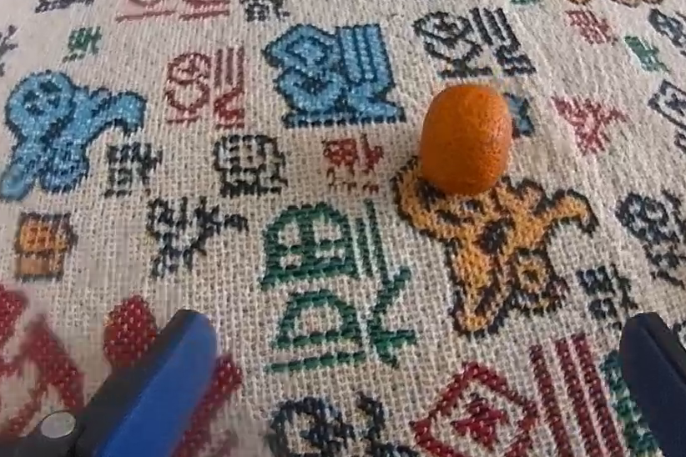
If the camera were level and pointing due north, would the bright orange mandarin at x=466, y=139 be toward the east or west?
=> east
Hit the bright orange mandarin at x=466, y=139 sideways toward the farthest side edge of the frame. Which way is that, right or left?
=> left
